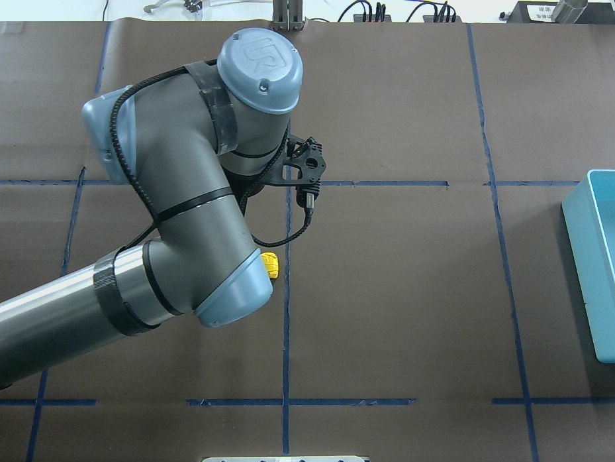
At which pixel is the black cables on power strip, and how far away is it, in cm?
(448, 14), 113.0 cm
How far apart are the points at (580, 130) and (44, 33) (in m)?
1.17
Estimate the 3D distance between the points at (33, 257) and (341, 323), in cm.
56.5
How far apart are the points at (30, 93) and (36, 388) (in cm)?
60.4
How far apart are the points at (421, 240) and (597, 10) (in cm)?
78.1
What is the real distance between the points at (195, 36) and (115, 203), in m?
0.42
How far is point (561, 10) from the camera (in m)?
1.08
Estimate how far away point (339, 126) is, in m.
0.94
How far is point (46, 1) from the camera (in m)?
1.20
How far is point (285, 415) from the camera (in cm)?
75.2
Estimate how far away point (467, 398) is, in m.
0.76
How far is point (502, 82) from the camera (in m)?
0.98
